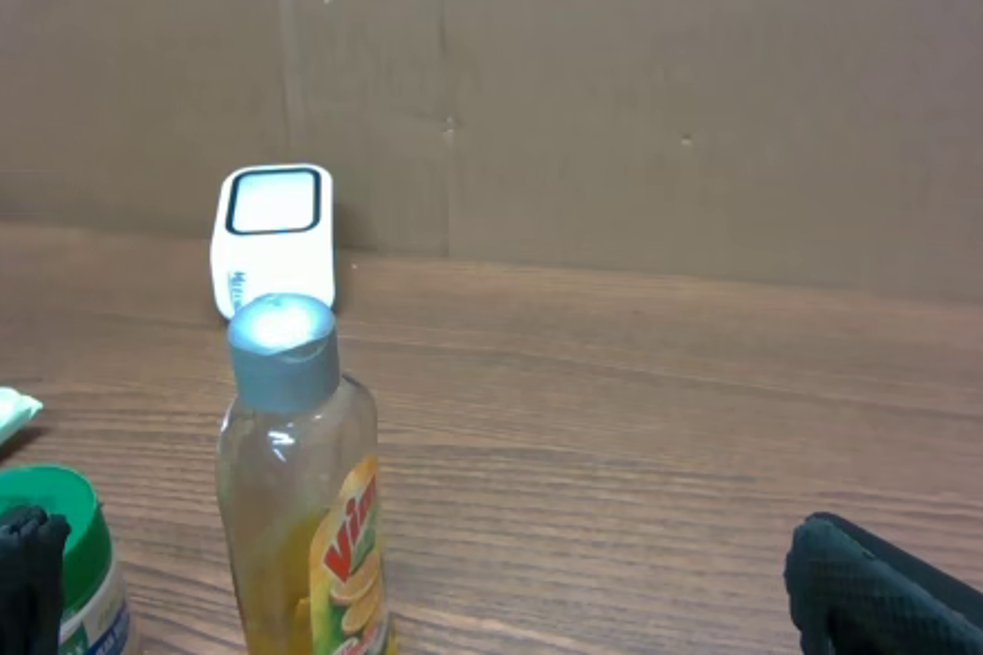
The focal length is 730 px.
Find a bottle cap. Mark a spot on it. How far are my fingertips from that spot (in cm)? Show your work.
Where the fingertips would meet: pixel (441, 546), depth ≈ 9.5 cm
Bottle cap: pixel (282, 340), depth ≈ 20.3 cm
Forward = object depth - fingertip depth = 20.3 - 9.5 = 10.8 cm
Right of the fingertips ≈ -4.5 cm
Down from the fingertips ≈ -1.8 cm
Total distance = √(forward² + right² + down²) = √(10.8² + (-4.5)² + (-1.8)²) = 11.8 cm
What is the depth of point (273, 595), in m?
0.226
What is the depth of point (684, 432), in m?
0.421
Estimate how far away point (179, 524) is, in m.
0.361
